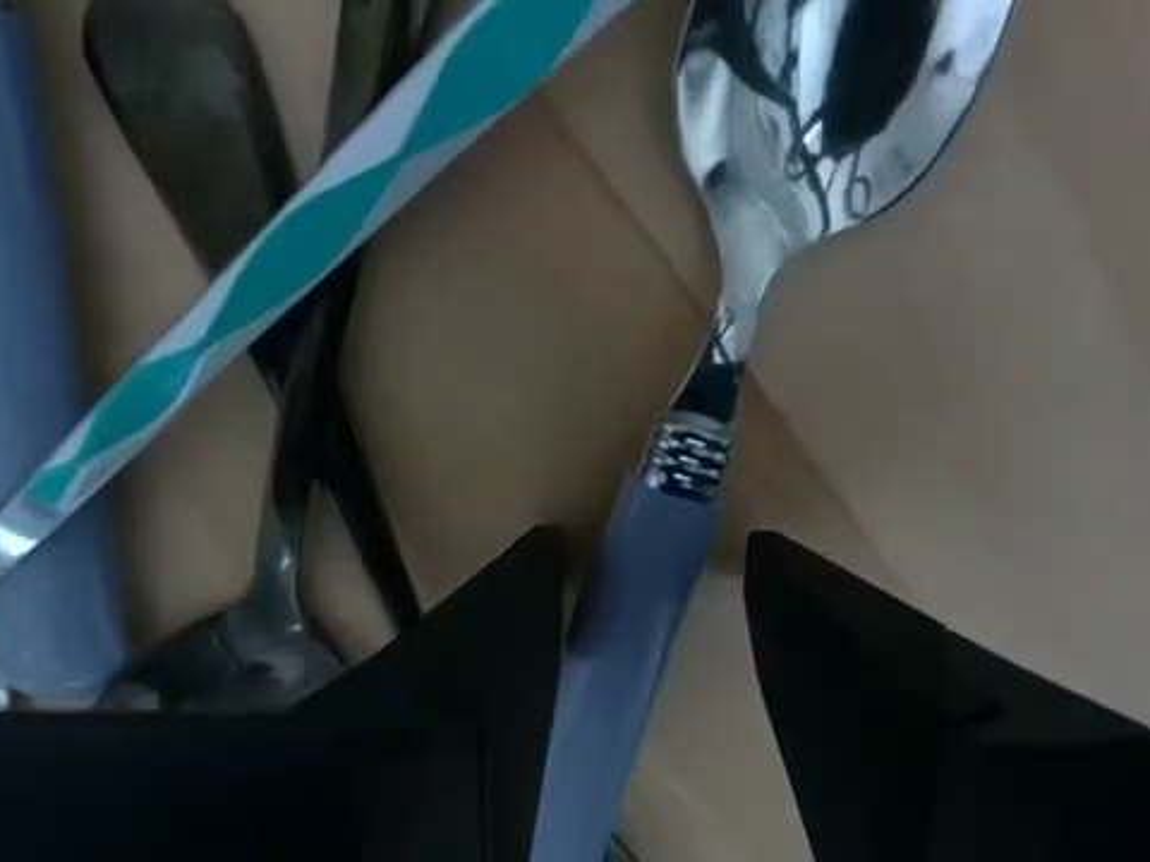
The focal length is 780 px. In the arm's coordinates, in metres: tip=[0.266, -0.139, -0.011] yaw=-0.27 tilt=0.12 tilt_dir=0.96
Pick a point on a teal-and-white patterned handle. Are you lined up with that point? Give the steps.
Teal-and-white patterned handle: at (499, 51)
Spot straight below the gripper: (668, 573)
Gap right in the picture ≈ -0.019 m
Gap up in the picture ≈ 0.062 m
Picture right, in the arm's axes = (cos(yaw), sin(yaw)) = (cos(-0.27), sin(-0.27)) = (0.964, -0.267)
Picture up, in the arm's axes = (-sin(yaw), cos(yaw)) = (0.267, 0.964)
Move = gap right × picture right + gap up × picture up = -0.019 × (0.964, -0.267) + 0.062 × (0.267, 0.964) = (-0.002, 0.065) m
Goal = tip + move = (0.266, -0.139) + (-0.002, 0.065) = (0.264, -0.074) m
Length of the move = √((-0.002)² + 0.065²) = 0.065 m
Lined up (within 0.02 m)? 0.065 ≥ 0.02, so no
